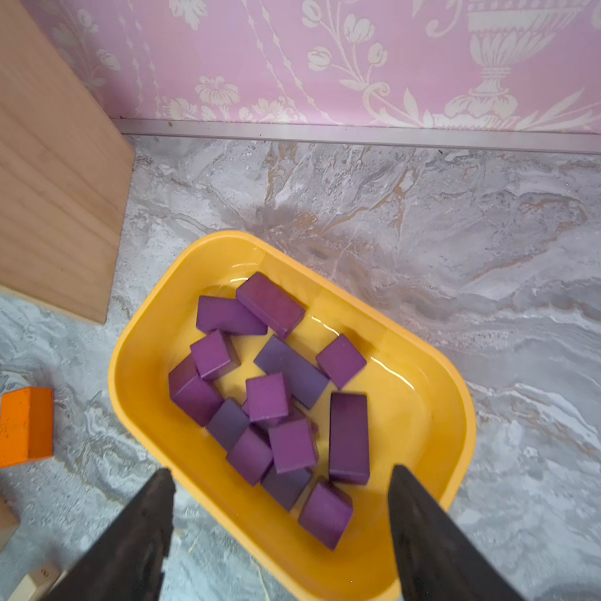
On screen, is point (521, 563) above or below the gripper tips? below
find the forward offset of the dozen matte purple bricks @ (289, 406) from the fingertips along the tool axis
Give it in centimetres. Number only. 13.1
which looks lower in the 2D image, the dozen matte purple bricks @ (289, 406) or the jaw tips the jaw tips
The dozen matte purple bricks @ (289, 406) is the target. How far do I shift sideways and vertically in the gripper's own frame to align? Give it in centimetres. 0.9 right, 9.8 down
